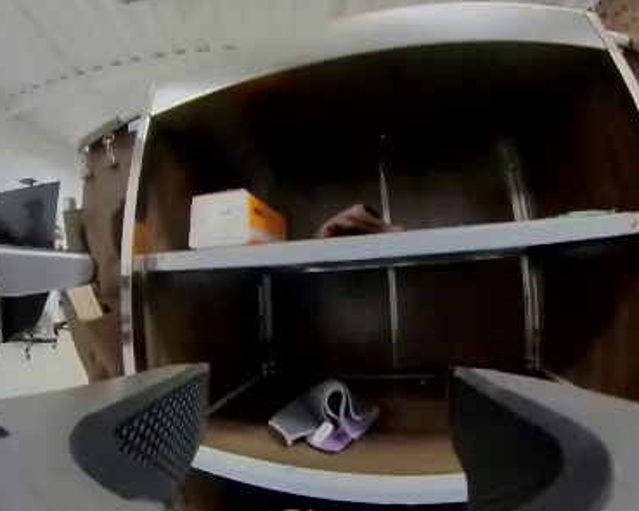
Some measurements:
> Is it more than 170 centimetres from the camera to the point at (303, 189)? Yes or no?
No
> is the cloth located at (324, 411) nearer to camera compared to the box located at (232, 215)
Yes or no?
No
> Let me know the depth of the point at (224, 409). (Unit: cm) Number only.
47.8
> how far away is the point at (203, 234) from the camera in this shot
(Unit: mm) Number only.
327
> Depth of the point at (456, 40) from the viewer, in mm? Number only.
231
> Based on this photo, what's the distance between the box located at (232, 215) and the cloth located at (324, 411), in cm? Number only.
31.7
